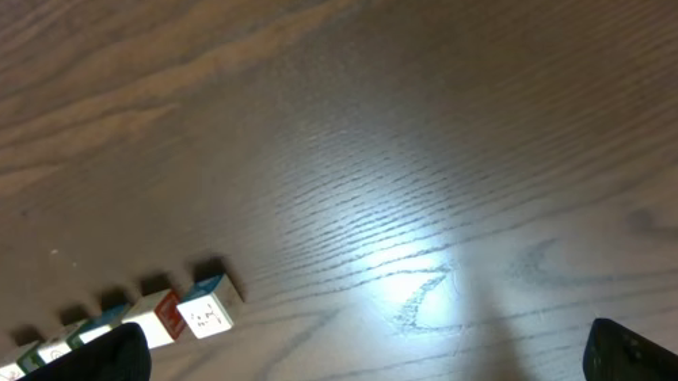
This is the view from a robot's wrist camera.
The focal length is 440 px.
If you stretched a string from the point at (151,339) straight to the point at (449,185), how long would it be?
Roughly 9.6 in.

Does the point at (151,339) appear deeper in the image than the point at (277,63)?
Yes.

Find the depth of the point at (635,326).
Roughly 11.7 in.

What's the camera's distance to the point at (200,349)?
Roughly 14.4 in.

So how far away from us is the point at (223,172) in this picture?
Roughly 12.0 in.

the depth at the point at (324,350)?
Roughly 13.6 in.

